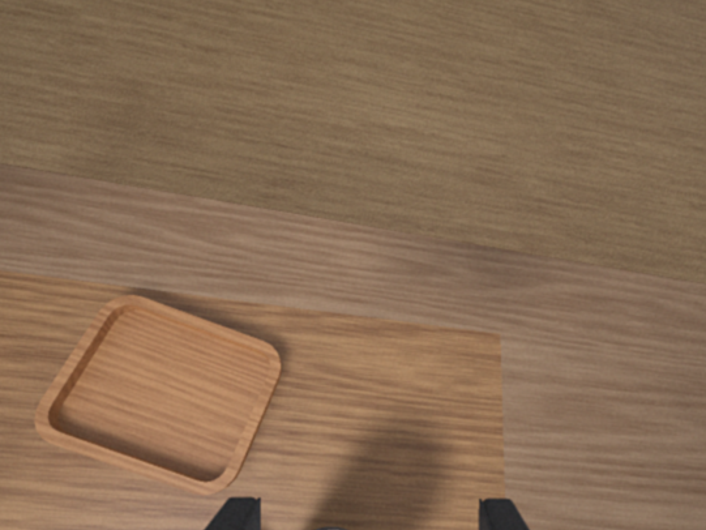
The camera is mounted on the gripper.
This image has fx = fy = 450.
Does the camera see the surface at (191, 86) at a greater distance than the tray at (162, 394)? Yes
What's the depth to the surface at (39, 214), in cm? Approximately 40.4 cm
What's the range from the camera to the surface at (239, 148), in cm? Approximately 147.1 cm
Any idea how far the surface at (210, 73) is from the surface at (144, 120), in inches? Approximately 11.1 in
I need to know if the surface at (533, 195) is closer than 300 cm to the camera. Yes
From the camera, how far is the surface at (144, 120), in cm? Approximately 147.3 cm
